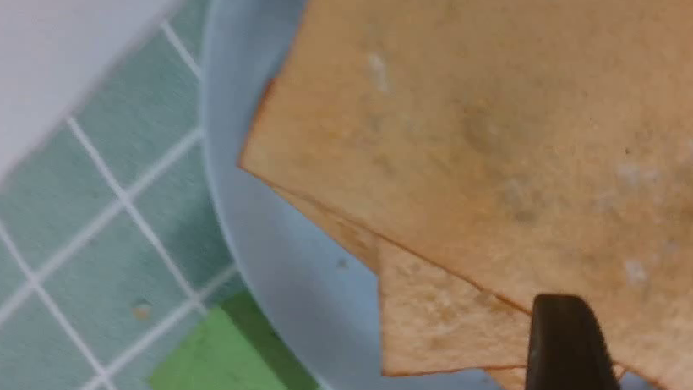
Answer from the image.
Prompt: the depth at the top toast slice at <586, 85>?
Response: approx. 14.0 cm

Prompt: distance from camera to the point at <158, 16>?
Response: approx. 24.8 cm

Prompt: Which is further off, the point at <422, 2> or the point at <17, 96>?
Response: the point at <17, 96>

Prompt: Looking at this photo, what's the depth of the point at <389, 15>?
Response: approx. 15.1 cm

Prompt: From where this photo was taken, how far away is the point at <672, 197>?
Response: approx. 13.7 cm

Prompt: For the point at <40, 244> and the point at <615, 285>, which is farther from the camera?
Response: the point at <40, 244>

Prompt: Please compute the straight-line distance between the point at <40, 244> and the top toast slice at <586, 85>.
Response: approx. 20.8 cm

